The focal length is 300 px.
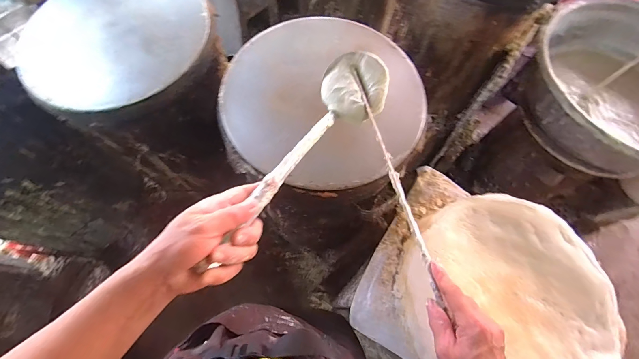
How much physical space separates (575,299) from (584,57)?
2.838 ft

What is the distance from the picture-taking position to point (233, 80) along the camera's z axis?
1.856ft

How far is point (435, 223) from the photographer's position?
58.2cm

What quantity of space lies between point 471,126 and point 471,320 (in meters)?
1.182

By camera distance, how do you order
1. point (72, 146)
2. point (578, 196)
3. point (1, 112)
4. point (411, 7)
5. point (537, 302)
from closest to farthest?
1. point (537, 302)
2. point (1, 112)
3. point (72, 146)
4. point (411, 7)
5. point (578, 196)

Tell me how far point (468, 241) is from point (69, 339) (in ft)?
1.914

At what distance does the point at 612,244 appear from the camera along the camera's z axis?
4.465 feet

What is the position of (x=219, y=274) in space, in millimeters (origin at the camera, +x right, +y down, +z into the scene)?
(-92, 88, 280)

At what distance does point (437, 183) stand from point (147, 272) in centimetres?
66.9

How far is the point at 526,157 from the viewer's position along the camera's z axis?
1120 millimetres

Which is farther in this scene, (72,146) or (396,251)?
(72,146)

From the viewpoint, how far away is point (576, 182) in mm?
1141

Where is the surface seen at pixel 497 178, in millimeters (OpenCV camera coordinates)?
(744, -4, 1265)

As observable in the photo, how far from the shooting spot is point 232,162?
55.3cm

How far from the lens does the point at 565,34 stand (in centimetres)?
98.1

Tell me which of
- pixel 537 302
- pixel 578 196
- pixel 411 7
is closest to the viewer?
pixel 537 302

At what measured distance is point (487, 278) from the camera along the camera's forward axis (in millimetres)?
543

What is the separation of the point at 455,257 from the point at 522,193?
0.854 m

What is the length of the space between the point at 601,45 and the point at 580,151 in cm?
39.1

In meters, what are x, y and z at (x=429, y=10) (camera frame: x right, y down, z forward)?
(0.294, -0.452, 0.810)

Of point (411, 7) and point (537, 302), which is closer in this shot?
point (537, 302)

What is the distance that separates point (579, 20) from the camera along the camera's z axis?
37.21 inches

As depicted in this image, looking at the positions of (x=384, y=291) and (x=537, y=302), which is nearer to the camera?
(x=537, y=302)
